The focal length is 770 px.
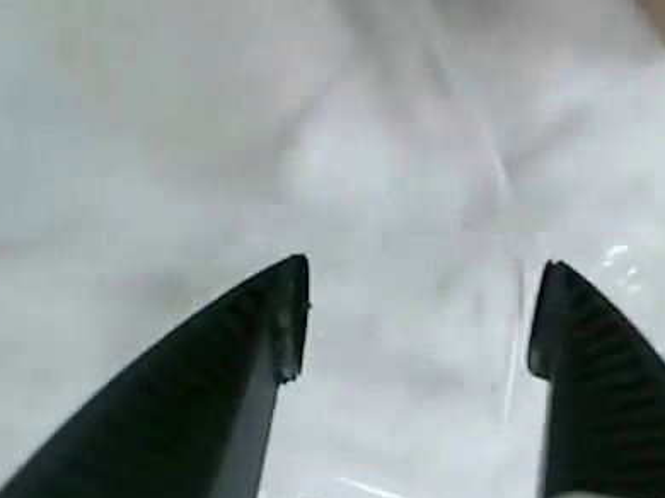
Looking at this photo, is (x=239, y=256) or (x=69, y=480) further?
(x=239, y=256)

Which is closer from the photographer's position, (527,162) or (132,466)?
(132,466)

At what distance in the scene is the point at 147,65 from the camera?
0.135 m

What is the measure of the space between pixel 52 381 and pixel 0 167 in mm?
42

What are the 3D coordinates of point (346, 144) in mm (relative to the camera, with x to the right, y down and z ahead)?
(3, -19, 138)

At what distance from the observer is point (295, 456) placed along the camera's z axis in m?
0.157

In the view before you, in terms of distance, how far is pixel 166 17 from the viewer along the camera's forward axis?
0.132 metres

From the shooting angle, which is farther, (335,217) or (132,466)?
(335,217)

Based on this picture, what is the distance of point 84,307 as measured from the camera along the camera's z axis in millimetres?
148

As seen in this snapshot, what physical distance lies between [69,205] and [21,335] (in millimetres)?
27

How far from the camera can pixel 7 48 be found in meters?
0.134

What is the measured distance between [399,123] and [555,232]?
0.036 metres

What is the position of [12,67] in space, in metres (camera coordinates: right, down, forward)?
(-0.055, -0.032, 0.135)

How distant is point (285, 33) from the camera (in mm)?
133

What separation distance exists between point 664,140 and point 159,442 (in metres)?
0.101

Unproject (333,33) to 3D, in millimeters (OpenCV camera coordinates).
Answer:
(0, -38, 132)

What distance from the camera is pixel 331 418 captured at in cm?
15.4

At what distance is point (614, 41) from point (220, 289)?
8.5cm

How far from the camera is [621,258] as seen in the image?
0.143 meters

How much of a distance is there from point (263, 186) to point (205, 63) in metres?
0.024

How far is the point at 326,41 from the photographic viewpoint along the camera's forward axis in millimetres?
133
